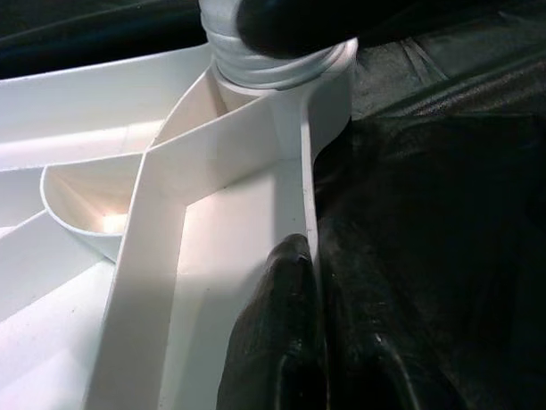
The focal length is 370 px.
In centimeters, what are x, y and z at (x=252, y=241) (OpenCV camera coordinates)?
(-0.7, 1.2, 12.0)

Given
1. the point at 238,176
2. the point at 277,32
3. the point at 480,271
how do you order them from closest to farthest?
the point at 277,32 < the point at 480,271 < the point at 238,176

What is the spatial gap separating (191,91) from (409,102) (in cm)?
8.2

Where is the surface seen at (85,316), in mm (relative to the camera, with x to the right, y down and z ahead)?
(-62, 37, 122)

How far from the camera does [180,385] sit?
0.095 m

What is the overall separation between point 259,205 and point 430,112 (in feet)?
0.238

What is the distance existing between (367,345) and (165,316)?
76 millimetres

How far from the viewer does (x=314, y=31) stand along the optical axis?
0.067 metres

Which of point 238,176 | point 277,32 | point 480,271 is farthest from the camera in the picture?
point 238,176

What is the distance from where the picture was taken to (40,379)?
111 mm

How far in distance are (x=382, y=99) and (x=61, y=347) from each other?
0.470 ft

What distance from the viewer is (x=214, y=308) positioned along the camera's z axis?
10.9 cm

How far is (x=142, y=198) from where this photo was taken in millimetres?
113

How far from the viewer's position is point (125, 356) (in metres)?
0.085

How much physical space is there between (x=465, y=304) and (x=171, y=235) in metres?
0.090

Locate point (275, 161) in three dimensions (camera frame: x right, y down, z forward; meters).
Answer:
(0.001, -0.016, 0.130)

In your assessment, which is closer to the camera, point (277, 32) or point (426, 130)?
point (277, 32)

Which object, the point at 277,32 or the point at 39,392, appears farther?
the point at 39,392

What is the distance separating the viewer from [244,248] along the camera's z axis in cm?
11.9

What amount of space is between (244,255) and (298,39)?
70 millimetres

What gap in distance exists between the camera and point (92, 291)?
0.416 feet

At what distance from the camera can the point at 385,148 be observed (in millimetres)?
127
